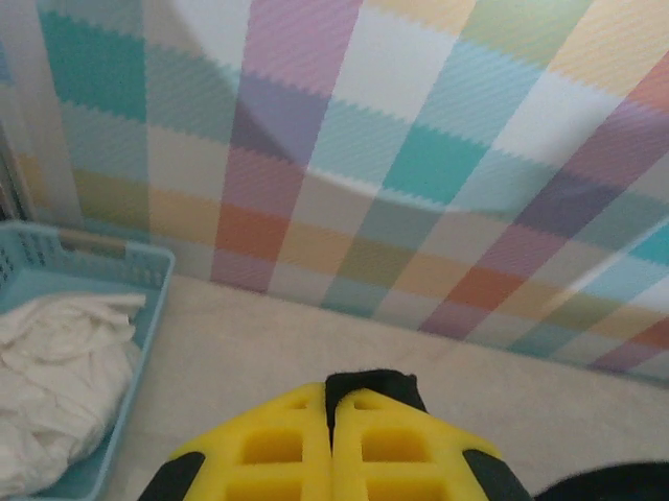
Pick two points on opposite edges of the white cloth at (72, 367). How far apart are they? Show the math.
True size ~ 18.2 cm
Endpoints: (72, 294), (72, 461)
Apparent size = 461 - 294 = 167 px
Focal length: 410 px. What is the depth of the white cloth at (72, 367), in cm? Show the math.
Depth = focal length * true size / apparent size = 410 * 18.2 / 167 = 44.7 cm
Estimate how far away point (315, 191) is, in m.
0.483
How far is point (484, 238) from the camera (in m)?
0.528
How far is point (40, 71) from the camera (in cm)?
38.8
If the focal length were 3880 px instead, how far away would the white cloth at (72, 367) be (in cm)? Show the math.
Depth = focal length * true size / apparent size = 3880 * 18.2 / 167 = 422.9 cm
